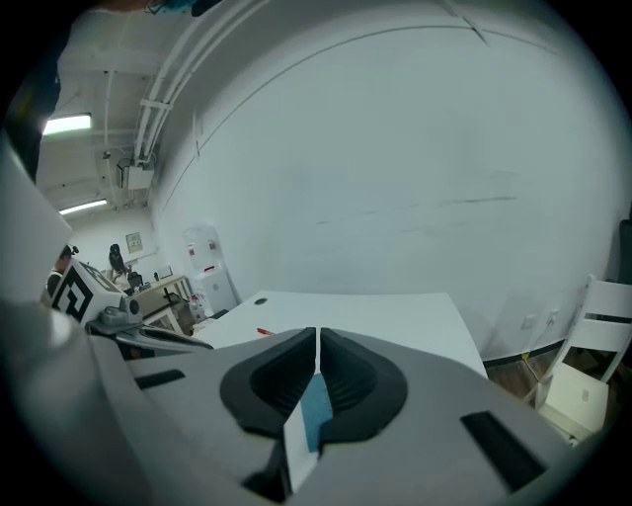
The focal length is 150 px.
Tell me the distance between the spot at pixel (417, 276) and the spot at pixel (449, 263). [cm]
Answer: 16.6 centimetres.
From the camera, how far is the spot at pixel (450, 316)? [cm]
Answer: 32.8 centimetres.
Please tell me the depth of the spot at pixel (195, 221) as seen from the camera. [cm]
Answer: 152.5 centimetres.
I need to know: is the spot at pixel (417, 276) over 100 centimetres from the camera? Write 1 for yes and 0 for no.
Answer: 0
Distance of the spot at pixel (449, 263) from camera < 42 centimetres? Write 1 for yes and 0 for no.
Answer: 0
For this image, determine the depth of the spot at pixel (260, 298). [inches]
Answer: 29.3 inches.
